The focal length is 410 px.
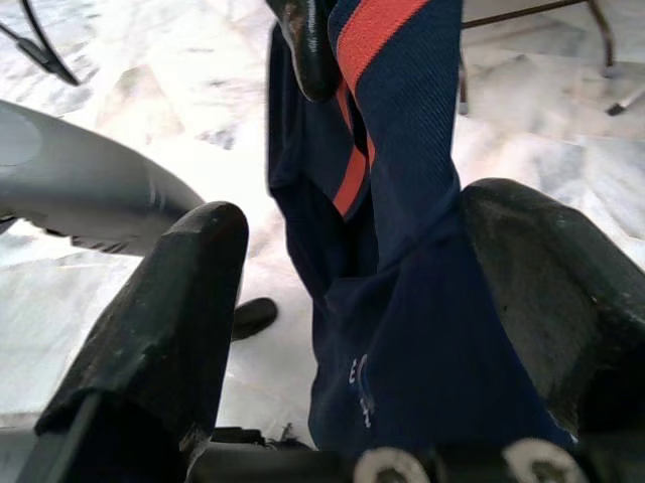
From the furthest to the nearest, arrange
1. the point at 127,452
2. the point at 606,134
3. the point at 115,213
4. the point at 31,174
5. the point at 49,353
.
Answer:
the point at 606,134, the point at 49,353, the point at 115,213, the point at 31,174, the point at 127,452

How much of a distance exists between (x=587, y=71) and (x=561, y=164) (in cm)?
36.1

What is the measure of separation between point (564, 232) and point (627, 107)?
4.198 feet

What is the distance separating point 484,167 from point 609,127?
36.8 centimetres

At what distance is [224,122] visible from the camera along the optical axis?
1.110m

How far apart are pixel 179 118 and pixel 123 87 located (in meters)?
0.232

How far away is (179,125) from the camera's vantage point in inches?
43.71

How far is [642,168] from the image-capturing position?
993 millimetres

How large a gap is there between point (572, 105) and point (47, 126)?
121.3 cm

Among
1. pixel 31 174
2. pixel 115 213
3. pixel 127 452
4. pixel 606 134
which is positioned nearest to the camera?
pixel 127 452

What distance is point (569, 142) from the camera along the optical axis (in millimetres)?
1034

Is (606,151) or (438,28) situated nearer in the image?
(438,28)

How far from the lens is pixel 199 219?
79mm

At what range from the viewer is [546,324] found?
69mm

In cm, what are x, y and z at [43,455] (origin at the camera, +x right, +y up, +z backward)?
(-4.3, -3.4, -6.3)

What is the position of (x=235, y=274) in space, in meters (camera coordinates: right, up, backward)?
(-0.020, -0.009, -0.092)

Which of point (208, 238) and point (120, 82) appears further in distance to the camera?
point (120, 82)

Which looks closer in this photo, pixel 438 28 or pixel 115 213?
pixel 438 28

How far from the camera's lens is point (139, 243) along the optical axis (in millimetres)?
376

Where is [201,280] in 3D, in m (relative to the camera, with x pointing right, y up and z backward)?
(-0.020, -0.007, -0.067)

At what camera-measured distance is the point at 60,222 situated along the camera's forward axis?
0.313 m

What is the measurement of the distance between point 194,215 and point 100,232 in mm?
305

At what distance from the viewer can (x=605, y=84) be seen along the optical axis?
44.29 inches
